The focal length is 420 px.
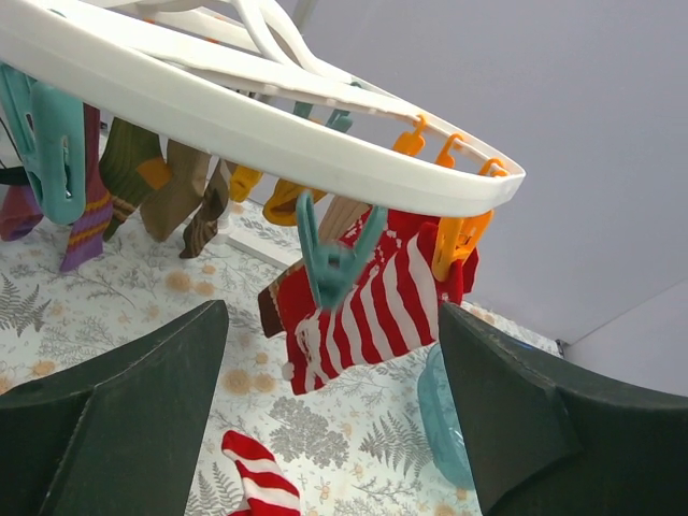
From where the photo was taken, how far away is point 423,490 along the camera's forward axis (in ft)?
2.046

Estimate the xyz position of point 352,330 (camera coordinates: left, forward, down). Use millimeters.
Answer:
(-14, 352, 57)

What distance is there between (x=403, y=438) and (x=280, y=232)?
1.401 ft

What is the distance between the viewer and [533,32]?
60.3cm

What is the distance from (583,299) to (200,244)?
2.722ft

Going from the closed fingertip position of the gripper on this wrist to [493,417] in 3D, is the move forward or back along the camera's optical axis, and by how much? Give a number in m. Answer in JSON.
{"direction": "back", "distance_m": 0.052}

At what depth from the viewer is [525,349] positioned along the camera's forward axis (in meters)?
0.097

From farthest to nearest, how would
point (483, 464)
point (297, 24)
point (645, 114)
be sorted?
point (645, 114), point (297, 24), point (483, 464)

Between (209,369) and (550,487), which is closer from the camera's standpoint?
(550,487)

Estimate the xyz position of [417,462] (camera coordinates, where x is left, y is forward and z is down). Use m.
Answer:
(-0.127, 0.648, 0.311)

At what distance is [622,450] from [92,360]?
0.313 feet

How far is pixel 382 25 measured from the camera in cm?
61.9

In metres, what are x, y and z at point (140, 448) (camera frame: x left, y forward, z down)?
(0.041, 0.088, 0.040)

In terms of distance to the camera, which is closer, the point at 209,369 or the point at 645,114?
the point at 209,369

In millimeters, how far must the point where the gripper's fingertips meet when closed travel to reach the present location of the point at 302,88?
142

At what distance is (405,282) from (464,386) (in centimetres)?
18.0

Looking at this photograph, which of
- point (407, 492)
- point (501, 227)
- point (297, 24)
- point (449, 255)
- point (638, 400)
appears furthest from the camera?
point (501, 227)

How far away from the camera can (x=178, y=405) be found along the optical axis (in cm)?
10.8

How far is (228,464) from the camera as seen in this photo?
1.719ft

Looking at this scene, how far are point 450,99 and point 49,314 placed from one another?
66.0cm

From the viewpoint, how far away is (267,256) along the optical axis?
0.748m

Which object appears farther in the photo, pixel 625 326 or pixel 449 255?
pixel 625 326

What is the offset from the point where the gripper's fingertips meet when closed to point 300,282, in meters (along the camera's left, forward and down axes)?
(0.039, 0.338, 0.005)

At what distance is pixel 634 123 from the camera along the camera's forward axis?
2.194 feet

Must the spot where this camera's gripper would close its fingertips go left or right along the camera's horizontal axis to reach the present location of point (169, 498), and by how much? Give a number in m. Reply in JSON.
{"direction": "left", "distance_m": 0.040}

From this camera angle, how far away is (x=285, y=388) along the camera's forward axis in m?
0.623

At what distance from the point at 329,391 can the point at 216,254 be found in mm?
295
